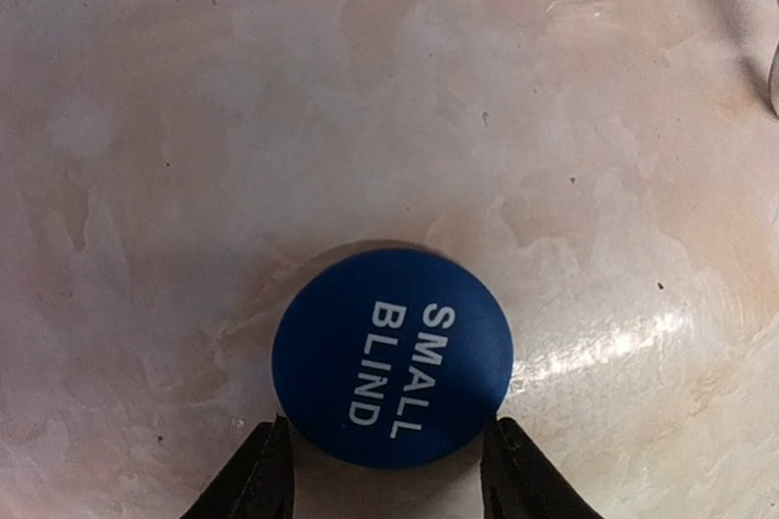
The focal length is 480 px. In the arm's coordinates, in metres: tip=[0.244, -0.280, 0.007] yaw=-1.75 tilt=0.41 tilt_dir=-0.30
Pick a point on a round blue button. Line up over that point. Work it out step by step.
Round blue button: at (392, 349)
Where the gripper would land: (386, 442)
Gap right in the image: about 0.001 m
Gap up in the image: about 0.022 m
Image right, in the arm's axes = (cos(yaw), sin(yaw)) = (cos(-1.75), sin(-1.75)) = (-0.178, -0.984)
Image up, in the arm's axes = (-sin(yaw), cos(yaw)) = (0.984, -0.178)
Move = gap right * image right + gap up * image up = 0.001 * (-0.178, -0.984) + 0.022 * (0.984, -0.178) = (0.021, -0.005) m
Target = tip + move = (0.244, -0.280) + (0.021, -0.005) = (0.265, -0.285) m
Length of the move = sqrt(0.021^2 + (-0.005)^2) = 0.022 m
Lined up already (within 0.02 m)? 0.022 >= 0.02, so no
